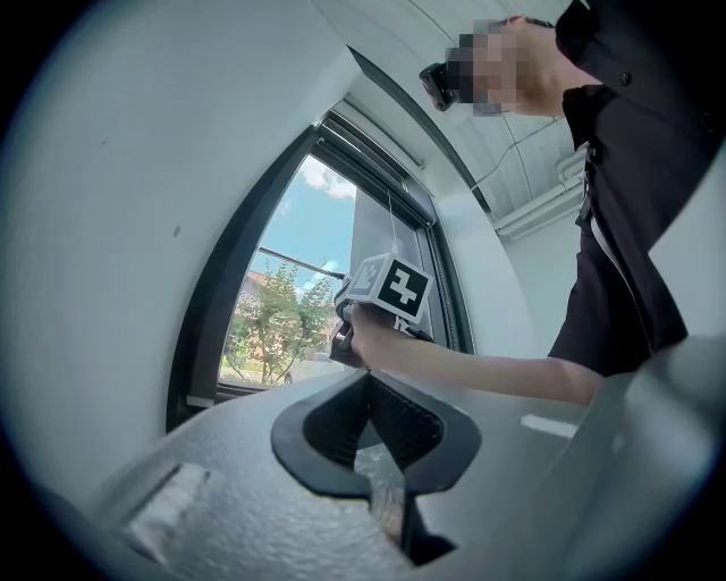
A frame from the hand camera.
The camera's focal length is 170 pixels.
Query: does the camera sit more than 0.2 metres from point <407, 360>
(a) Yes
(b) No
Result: b
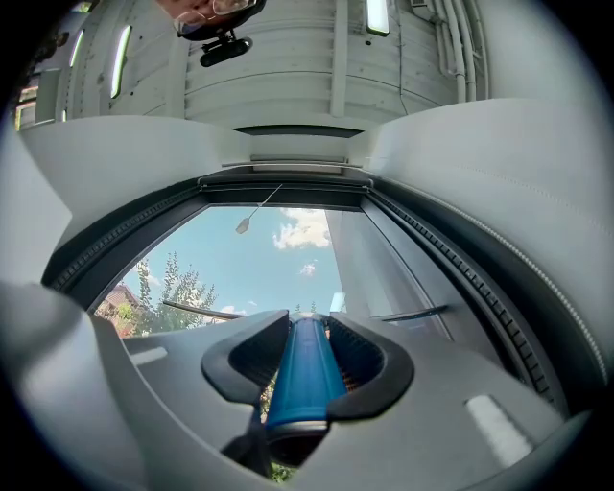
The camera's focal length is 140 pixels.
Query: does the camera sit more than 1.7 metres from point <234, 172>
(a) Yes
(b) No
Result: b
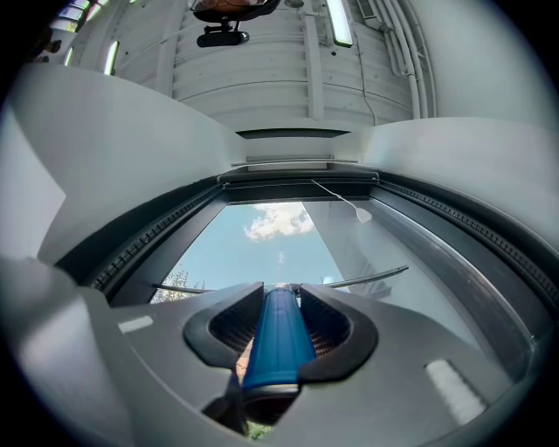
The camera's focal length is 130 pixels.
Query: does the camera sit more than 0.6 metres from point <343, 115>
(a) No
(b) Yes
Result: b
